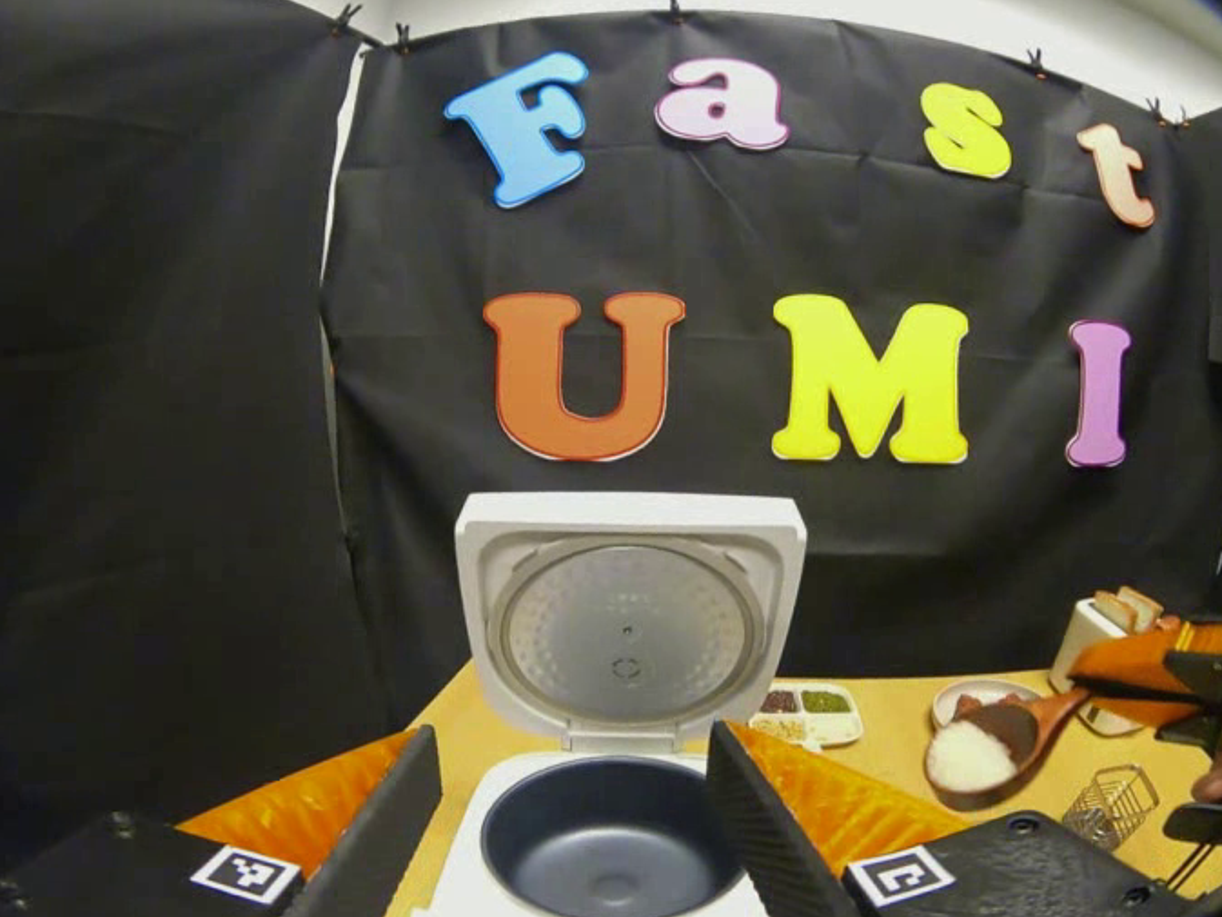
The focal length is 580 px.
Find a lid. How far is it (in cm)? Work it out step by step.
Location: (627, 587)
Edges: (467, 622), (785, 622)
Size in the image = 785 − 467 = 318 px
Physical size ≈ 21.5 cm
Distance from the camera = focal length × physical size / size in the image = 580 × 21.5 / 318 = 39.2 cm
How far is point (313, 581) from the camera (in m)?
0.85
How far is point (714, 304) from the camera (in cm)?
81.7
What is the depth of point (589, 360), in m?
0.85
